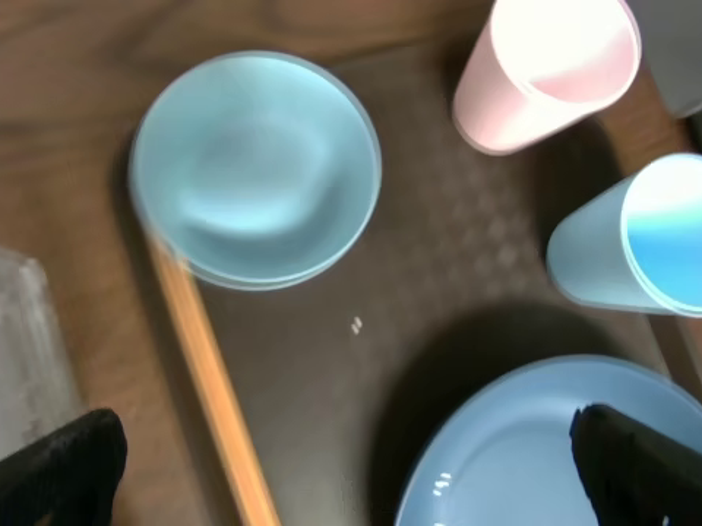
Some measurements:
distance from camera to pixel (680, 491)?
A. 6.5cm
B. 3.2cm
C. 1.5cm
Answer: A. 6.5cm
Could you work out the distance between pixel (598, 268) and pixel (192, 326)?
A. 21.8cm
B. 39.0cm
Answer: A. 21.8cm
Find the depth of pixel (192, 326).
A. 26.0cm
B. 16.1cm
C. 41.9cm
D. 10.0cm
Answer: A. 26.0cm
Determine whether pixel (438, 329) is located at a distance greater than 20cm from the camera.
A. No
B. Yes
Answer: B. Yes
